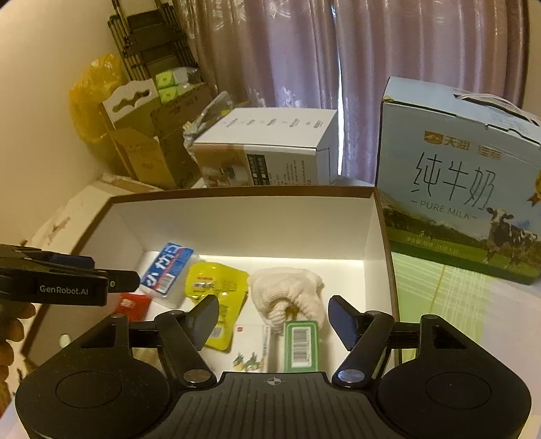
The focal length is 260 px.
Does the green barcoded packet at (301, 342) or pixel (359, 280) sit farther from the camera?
Pixel (359, 280).
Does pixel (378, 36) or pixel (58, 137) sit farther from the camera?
Pixel (58, 137).
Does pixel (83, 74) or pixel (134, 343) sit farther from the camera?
Pixel (83, 74).
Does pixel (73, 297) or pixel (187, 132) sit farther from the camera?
Pixel (187, 132).
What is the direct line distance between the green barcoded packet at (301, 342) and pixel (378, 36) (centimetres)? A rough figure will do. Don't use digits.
One hundred twenty centimetres.
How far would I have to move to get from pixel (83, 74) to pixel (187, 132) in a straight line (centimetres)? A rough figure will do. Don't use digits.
Eighty-two centimetres.
